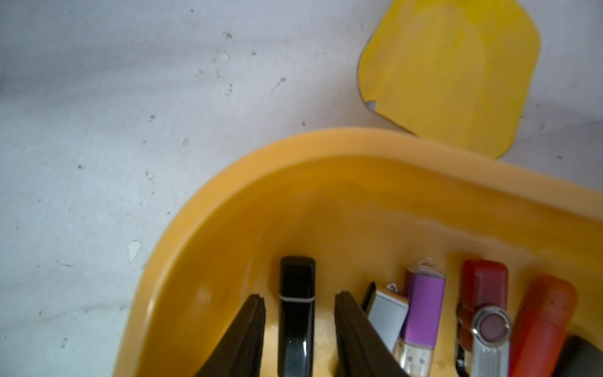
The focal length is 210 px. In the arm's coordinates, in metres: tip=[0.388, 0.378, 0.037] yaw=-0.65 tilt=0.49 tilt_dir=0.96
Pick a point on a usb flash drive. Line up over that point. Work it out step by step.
Usb flash drive: at (297, 281)
Going straight down, the gripper lands at: (299, 302)
Offset right in the image ≈ -0.002 m
Offset up in the image ≈ 0.009 m
Image right, in the arm's axes = (cos(yaw), sin(yaw)) = (cos(-0.65), sin(-0.65)) = (0.796, -0.605)
Image up, in the arm's axes = (-sin(yaw), cos(yaw)) = (0.605, 0.796)
Move = offset right * image right + offset up * image up = -0.002 * (0.796, -0.605) + 0.009 * (0.605, 0.796) = (0.004, 0.008) m
Target = tip + move = (0.388, 0.378) + (0.004, 0.008) = (0.392, 0.386) m
Length of the move = sqrt(0.004^2 + 0.008^2) = 0.009 m
Already lined up (within 0.02 m)? 0.009 < 0.02, so yes
